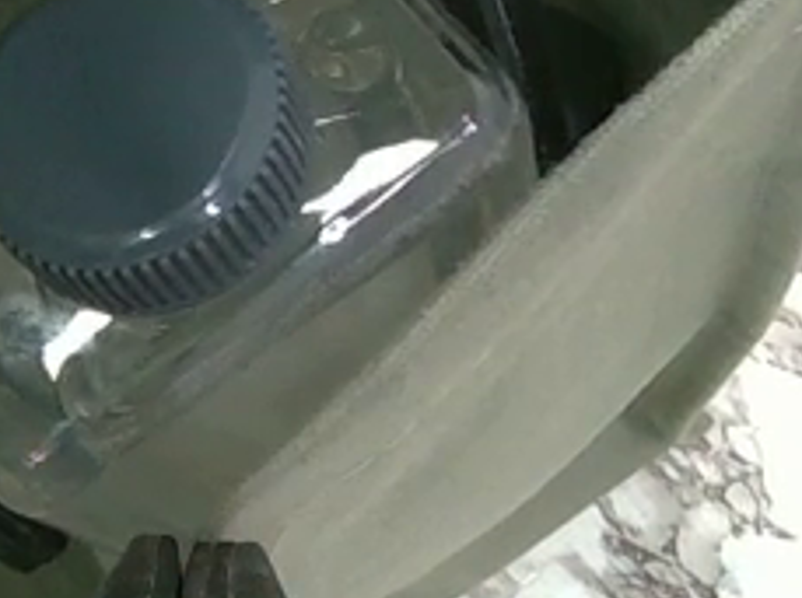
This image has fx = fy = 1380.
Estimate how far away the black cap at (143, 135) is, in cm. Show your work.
True size ≈ 3.4 cm
Edges: (19, 260), (261, 18)
Size in the image = √((261 − 19)² + (260 − 18)²) = 342 px
Depth = focal length × true size ÷ size in the image = 1380 × 3.4 ÷ 342 = 13.7 cm
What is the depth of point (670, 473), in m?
0.430
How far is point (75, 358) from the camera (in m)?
0.150
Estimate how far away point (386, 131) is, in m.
0.148
